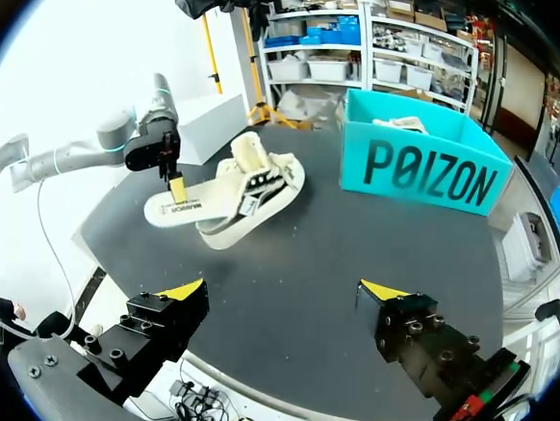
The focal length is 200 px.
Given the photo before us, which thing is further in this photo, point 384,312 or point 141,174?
point 141,174

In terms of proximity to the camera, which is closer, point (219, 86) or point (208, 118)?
point (208, 118)

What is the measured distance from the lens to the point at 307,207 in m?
0.40

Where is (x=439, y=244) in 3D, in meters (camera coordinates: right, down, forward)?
(0.297, 0.062, 0.291)

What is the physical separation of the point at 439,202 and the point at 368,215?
0.594ft

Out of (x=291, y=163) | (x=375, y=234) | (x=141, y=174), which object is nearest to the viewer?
(x=375, y=234)

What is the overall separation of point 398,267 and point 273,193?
0.867 feet

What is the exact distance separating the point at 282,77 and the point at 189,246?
231.4 cm

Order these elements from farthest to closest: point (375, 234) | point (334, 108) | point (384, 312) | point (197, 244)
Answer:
point (334, 108) → point (197, 244) → point (375, 234) → point (384, 312)

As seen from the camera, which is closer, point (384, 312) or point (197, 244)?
point (384, 312)

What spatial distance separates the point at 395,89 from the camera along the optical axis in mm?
1565

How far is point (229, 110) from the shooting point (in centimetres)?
62.4

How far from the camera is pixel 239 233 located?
13.88 inches

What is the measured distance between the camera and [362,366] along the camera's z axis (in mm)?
191

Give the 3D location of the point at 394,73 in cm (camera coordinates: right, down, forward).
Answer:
(110.4, -134.7, 142.7)

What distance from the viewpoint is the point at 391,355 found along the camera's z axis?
5.9cm

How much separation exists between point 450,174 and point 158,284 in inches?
23.64

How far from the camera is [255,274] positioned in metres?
0.31

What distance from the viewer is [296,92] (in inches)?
88.68

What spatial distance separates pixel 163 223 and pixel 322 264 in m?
0.26

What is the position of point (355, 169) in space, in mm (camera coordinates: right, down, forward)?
(148, -82, 377)

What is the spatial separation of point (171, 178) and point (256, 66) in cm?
211.4

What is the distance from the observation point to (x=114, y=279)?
32.6 centimetres
